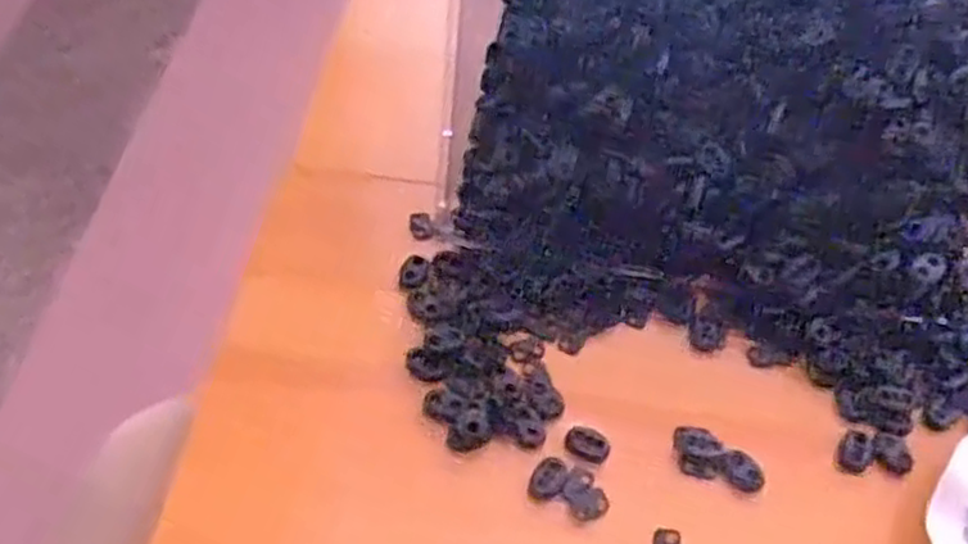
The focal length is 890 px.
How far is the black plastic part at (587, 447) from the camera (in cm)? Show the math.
Edge pixels: (565, 435), (609, 453)
Physical size ≈ 2.3 cm
Apparent size = √((609 − 565)² + (453 − 435)²) = 48 px
Depth = focal length × physical size / apparent size = 890 × 2.3 / 48 = 42.6 cm
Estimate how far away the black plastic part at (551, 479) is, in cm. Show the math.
Edge pixels: (548, 457), (548, 500)
Physical size ≈ 2.1 cm
Apparent size = 500 − 457 = 43 px
Depth = focal length × physical size / apparent size = 890 × 2.1 / 43 = 43.5 cm
